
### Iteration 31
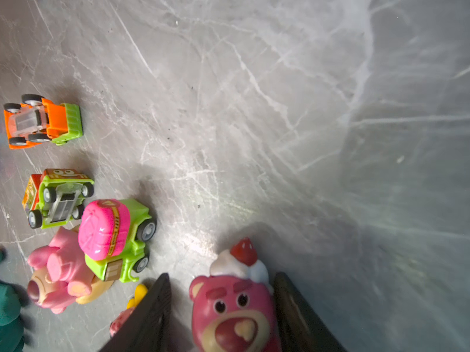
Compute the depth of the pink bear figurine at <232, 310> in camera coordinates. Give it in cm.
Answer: 8.1cm

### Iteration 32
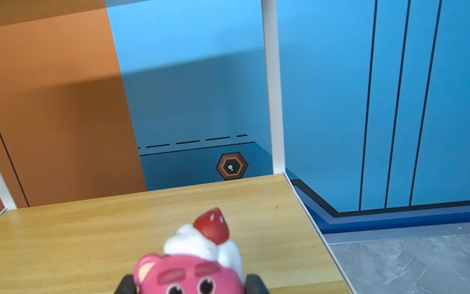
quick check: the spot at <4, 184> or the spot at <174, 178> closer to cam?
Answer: the spot at <4, 184>
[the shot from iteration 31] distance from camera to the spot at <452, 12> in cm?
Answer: 7.0cm
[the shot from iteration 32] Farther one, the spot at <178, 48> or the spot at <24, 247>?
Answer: the spot at <178, 48>
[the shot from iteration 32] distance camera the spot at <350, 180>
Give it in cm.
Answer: 44.0cm
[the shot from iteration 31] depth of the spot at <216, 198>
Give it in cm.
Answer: 11.0cm
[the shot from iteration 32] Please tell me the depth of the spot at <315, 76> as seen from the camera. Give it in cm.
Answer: 37.2cm
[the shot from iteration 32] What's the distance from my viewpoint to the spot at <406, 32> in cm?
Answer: 36.4cm
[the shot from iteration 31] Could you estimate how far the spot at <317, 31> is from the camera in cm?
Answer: 8.5cm
